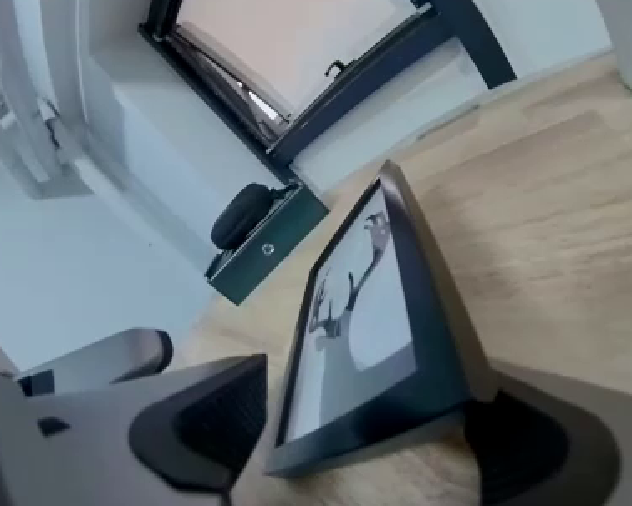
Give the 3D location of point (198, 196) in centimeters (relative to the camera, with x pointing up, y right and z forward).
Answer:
(25.1, -53.9, 111.9)

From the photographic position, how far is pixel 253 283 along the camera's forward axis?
0.454m

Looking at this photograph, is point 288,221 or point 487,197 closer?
point 487,197

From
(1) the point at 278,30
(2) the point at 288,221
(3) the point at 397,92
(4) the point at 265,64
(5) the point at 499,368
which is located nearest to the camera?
(5) the point at 499,368

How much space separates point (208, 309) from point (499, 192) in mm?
691

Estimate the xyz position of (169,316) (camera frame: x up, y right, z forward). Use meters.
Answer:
(-0.384, -0.894, 1.473)

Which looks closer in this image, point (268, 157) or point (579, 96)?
point (579, 96)

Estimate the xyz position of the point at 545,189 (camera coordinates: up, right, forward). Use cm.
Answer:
(4.1, 14.9, 12.1)

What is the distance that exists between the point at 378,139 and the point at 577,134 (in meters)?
0.733

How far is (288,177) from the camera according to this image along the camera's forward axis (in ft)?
3.745

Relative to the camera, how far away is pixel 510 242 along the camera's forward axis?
123 mm

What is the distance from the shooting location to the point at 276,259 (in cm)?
44.7

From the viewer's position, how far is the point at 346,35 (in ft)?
2.263

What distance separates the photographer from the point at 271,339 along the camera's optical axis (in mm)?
278

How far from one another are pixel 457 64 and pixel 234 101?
0.913 metres

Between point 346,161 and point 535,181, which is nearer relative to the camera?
point 535,181

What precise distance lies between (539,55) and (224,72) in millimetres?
1190

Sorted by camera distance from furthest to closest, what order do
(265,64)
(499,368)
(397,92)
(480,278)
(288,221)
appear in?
(265,64) → (397,92) → (288,221) → (480,278) → (499,368)

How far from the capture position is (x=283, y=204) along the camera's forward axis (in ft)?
1.394

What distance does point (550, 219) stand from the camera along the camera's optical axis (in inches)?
4.24

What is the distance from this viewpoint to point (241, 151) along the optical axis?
42.33 inches

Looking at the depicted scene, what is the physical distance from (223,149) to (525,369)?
1171mm

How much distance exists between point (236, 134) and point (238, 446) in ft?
3.876
